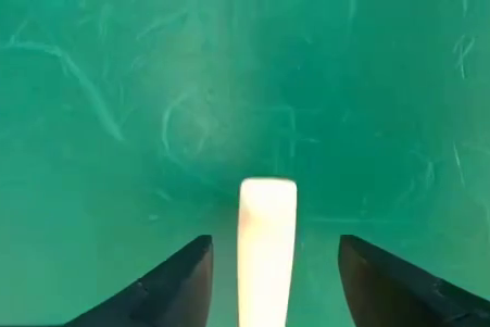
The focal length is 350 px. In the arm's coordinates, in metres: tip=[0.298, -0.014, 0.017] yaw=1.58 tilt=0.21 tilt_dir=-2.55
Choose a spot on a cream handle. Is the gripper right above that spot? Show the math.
Cream handle: pixel (266, 255)
Spot straight below the gripper: (285, 241)
Offset right in the picture ~ -0.007 m
Offset up in the picture ~ -0.006 m
Picture right, in the arm's axes = (cos(yaw), sin(yaw)) = (cos(1.58), sin(1.58)) = (-0.009, 1.000)
Picture up, in the arm's axes = (-sin(yaw), cos(yaw)) = (-1.000, -0.009)
Move = offset right * picture right + offset up * picture up = -0.007 * (-0.009, 1.000) + (-0.006) * (-1.000, -0.009) = (0.006, -0.007) m
Target = tip + move = (0.298, -0.014) + (0.006, -0.007) = (0.304, -0.021) m
Distance to move = sqrt(0.006**2 + (-0.007)**2) = 0.009 m
Lined up (within 0.02 m)? 0.009 < 0.02, so yes
